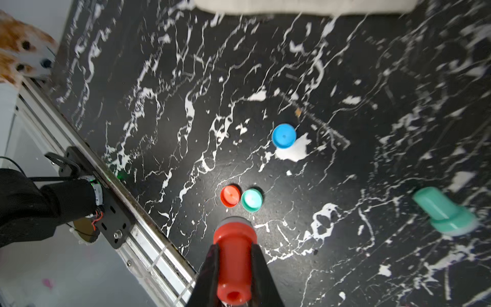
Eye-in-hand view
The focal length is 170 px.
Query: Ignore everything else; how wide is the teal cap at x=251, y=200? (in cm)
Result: 3 centimeters.
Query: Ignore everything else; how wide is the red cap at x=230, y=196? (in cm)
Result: 3 centimeters.
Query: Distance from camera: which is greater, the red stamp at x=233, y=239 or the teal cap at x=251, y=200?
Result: The teal cap.
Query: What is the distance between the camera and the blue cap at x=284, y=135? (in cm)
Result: 20 centimeters.
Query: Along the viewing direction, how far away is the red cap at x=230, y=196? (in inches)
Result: 9 inches.
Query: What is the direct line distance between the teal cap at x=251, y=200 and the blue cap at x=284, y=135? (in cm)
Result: 8 centimeters.
